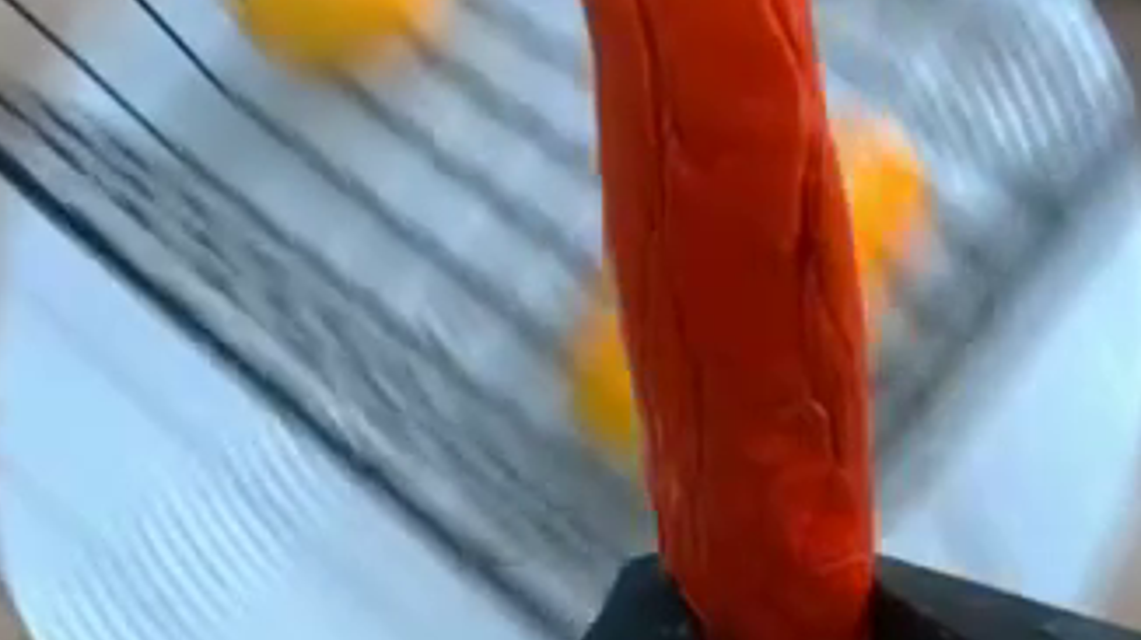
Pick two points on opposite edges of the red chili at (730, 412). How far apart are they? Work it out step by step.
Physical span ≈ 1.7 cm
Endpoints: (645, 422), (864, 398)
Apparent span = sqrt((864 - 645)^2 + (422 - 398)^2) = 220 px
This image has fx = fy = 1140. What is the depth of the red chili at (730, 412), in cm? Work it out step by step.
Distance = focal length * physical span / apparent span = 1140 * 1.7 / 220 = 8.8 cm
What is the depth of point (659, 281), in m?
0.086
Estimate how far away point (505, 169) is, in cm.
36.0
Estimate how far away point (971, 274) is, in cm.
33.5
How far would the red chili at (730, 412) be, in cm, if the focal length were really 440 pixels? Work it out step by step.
Distance = focal length * physical span / apparent span = 440 * 1.7 / 220 = 3.4 cm
